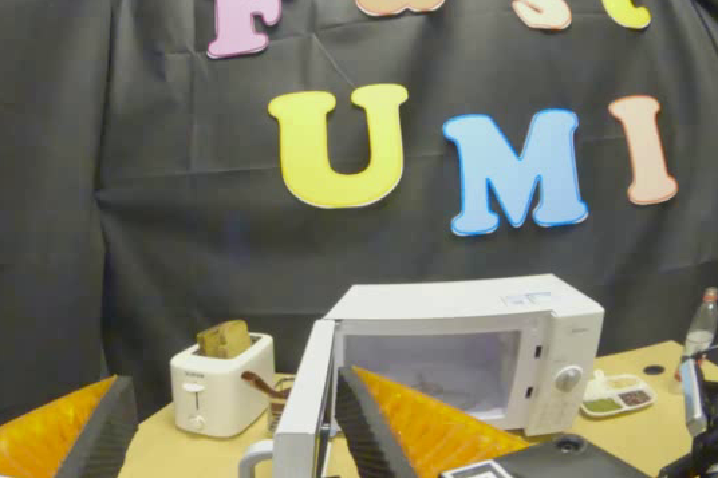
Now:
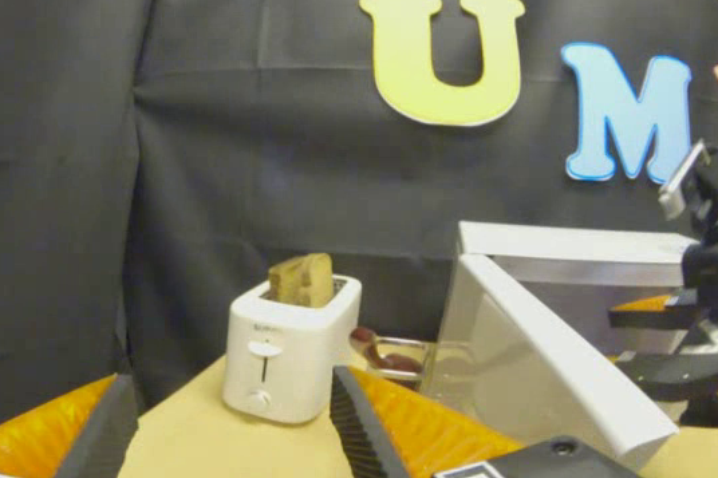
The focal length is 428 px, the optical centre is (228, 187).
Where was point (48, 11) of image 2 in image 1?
[20, 140]
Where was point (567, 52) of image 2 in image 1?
[448, 127]
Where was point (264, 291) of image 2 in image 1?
[195, 349]
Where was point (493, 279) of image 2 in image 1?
[326, 340]
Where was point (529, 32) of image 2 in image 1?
[417, 112]
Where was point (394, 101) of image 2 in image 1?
[299, 193]
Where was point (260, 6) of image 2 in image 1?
[190, 115]
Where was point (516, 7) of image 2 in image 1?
[400, 94]
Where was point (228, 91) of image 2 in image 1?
[169, 191]
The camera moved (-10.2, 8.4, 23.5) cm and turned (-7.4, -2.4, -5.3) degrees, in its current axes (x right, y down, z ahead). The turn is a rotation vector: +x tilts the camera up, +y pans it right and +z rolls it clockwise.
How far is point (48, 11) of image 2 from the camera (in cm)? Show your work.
Same point in image 1: (20, 140)
Lens distortion: too large to triangulate
Depth by eye ≈ 69.1 cm
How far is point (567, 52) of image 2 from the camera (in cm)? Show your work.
Same point in image 1: (448, 127)
Lens distortion: too large to triangulate
Depth by eye ≈ 62.5 cm
